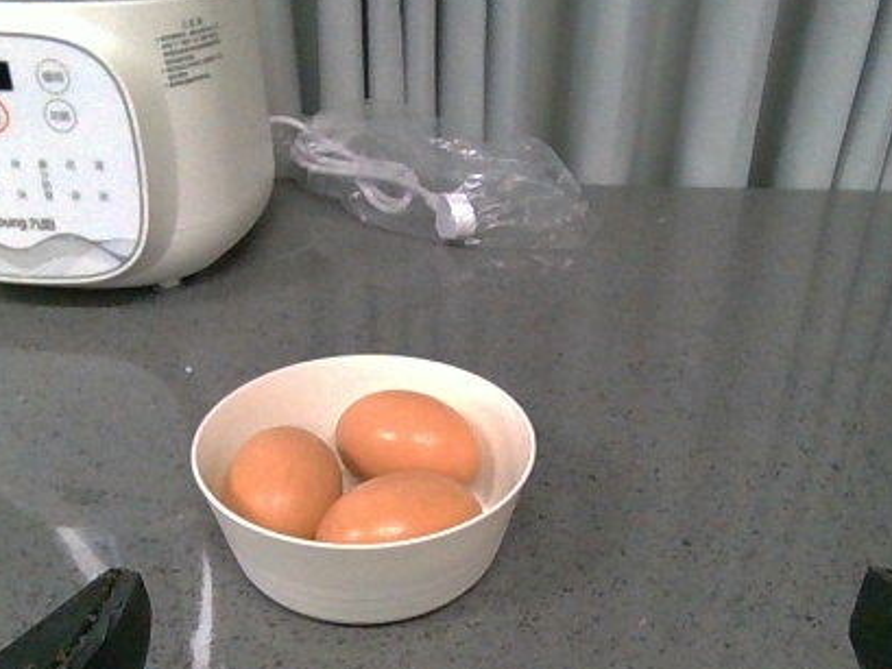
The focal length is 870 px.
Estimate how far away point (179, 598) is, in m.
0.30
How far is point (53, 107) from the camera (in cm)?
43.2
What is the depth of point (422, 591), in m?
0.28
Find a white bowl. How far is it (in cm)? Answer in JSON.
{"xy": [328, 582], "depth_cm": 26.9}
